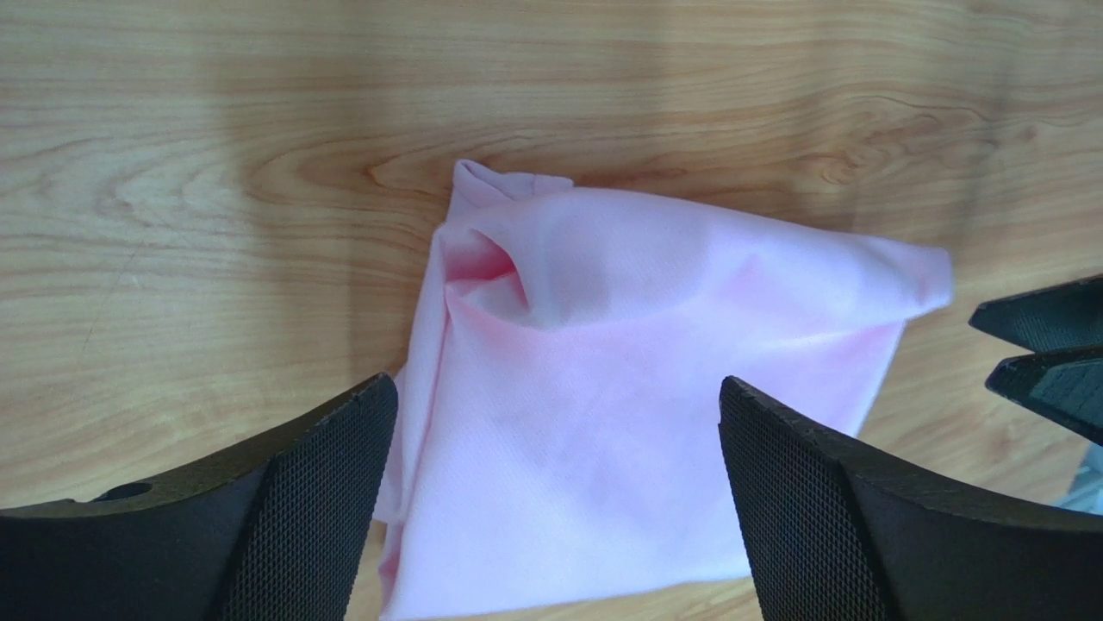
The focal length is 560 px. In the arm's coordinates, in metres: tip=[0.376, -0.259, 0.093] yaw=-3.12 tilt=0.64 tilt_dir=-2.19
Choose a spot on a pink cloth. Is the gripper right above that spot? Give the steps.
Pink cloth: at (610, 296)
Spot straight below the gripper: (473, 292)
Error right in the picture: about 0.028 m
Error up in the picture: about 0.013 m
Picture right, in the arm's axes = (cos(yaw), sin(yaw)) = (cos(-3.12), sin(-3.12)) = (-1.000, -0.022)
Picture up, in the arm's axes = (-sin(yaw), cos(yaw)) = (0.022, -1.000)
Move = error right * picture right + error up * picture up = 0.028 * (-1.000, -0.022) + 0.013 * (0.022, -1.000) = (-0.028, -0.014) m
Target = tip + move = (0.376, -0.259) + (-0.028, -0.014) = (0.348, -0.273) m
Distance to move = sqrt((-0.028)^2 + (-0.014)^2) = 0.031 m
Lined up (within 0.02 m)? 0.031 >= 0.02, so no
